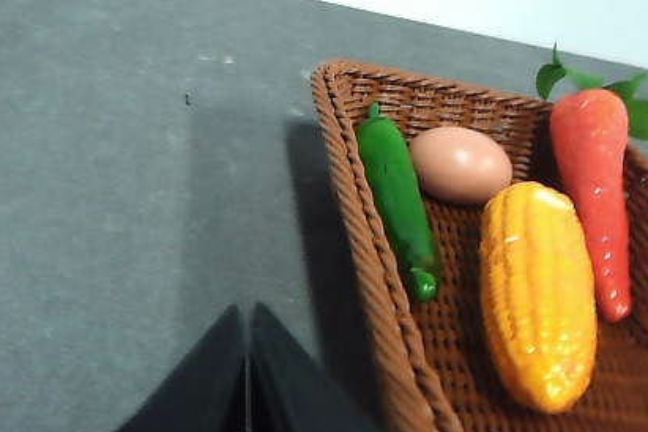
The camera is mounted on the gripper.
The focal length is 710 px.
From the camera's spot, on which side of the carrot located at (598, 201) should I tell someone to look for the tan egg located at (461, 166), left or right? left
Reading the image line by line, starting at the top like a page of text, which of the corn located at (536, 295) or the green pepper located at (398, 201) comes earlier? the green pepper
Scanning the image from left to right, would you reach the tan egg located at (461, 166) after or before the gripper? after
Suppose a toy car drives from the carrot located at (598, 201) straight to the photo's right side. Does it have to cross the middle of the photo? no
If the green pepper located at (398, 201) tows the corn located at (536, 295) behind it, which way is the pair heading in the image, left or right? left
